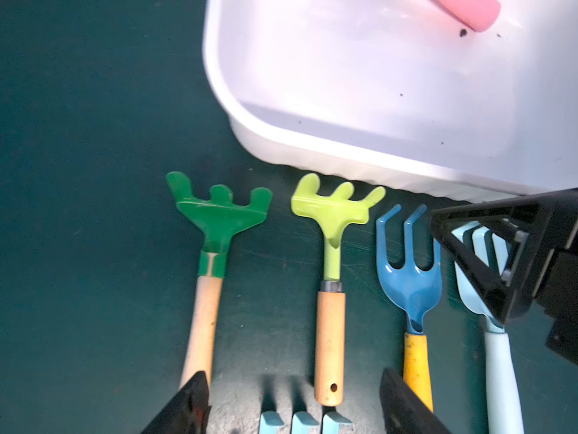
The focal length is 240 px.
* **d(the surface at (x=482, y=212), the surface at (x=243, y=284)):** 180 mm
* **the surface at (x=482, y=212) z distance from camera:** 160 mm
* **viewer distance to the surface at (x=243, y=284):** 198 mm
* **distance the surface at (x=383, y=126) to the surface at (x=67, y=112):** 270 mm
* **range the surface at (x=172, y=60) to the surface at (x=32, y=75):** 103 mm
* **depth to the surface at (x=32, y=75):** 198 mm
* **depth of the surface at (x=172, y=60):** 218 mm
